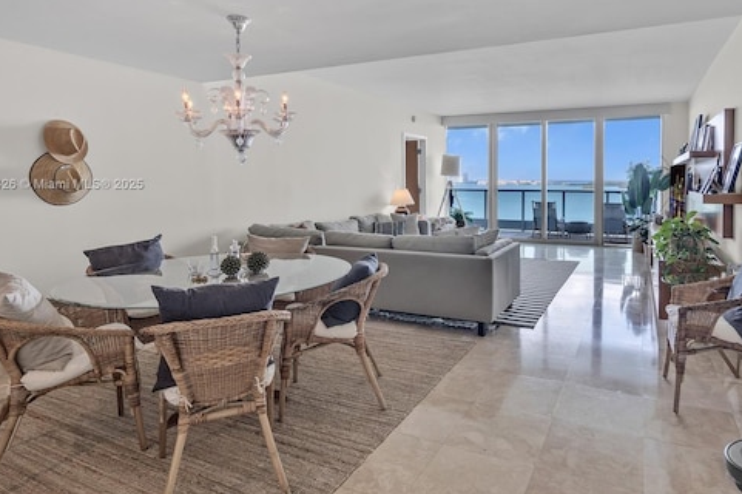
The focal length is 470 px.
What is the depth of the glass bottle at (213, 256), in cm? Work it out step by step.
Edge pixels: (214, 235), (214, 277)
True size ≈ 28.2 cm
Size in pixels = 277 - 235 = 42 px
Depth = focal length · true size / size in pixels = 470 · 28.2 / 42 = 315.6 cm
